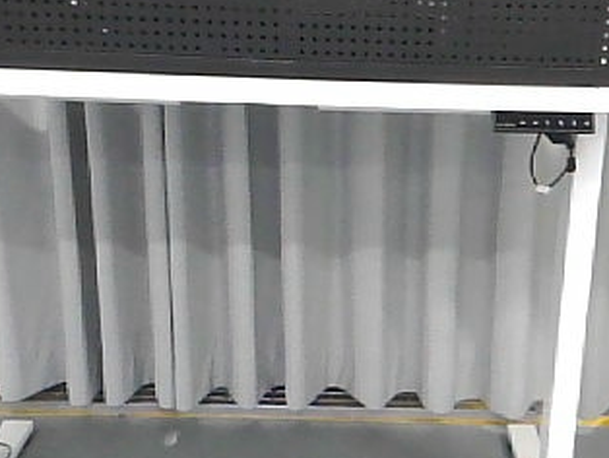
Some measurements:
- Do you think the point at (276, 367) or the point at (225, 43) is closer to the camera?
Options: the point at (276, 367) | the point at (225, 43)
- the point at (225, 43)
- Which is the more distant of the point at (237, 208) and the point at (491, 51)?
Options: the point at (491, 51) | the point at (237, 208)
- the point at (237, 208)
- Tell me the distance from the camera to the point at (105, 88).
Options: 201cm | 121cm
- 121cm
